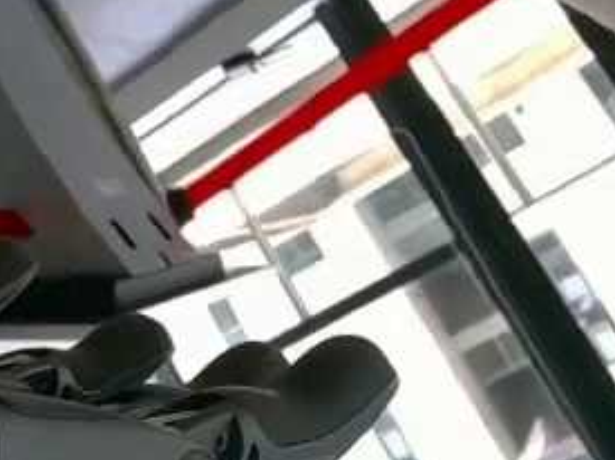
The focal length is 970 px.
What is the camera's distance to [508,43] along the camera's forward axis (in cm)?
338.2

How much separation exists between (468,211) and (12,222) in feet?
7.35

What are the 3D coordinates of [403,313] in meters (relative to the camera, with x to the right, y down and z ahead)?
(0.316, 0.286, 3.559)

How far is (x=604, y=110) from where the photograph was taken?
10.700ft

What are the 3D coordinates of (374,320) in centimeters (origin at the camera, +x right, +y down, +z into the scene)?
(22.0, 31.6, 360.7)

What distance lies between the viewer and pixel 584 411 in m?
3.13

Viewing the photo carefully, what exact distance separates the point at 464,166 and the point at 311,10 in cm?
77.3

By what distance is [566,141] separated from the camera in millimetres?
3301

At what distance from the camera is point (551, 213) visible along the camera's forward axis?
329.6 centimetres

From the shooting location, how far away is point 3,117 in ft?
3.96

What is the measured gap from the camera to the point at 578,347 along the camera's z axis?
314.9 centimetres

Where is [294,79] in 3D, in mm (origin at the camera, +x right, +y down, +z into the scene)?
(-59, -582, 3731)

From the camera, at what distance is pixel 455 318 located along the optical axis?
11.423ft

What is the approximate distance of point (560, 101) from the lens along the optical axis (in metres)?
3.31
